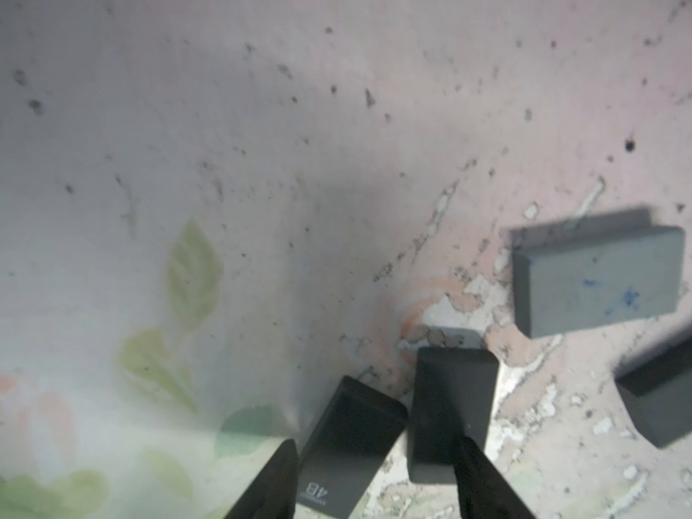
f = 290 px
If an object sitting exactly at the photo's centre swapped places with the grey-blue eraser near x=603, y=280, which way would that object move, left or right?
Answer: Right
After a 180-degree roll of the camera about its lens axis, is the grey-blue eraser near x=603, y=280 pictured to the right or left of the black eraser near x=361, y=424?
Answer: Left
